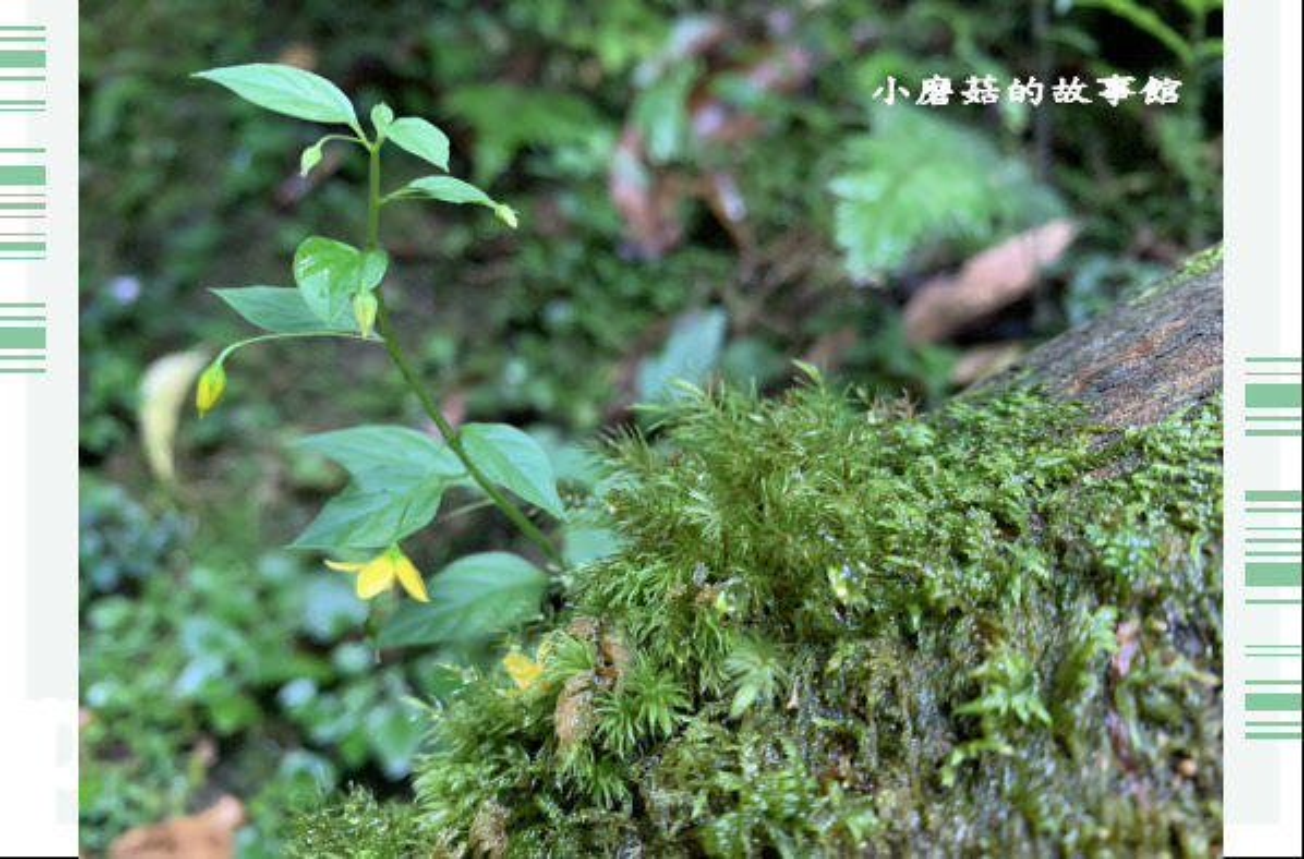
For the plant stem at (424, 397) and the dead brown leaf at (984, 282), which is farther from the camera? The dead brown leaf
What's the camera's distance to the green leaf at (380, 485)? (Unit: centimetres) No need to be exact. About 18 cm
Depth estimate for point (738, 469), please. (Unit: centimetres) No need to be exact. About 17 cm
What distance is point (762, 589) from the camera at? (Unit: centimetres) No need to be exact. About 15 cm
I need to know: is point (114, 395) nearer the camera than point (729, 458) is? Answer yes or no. No
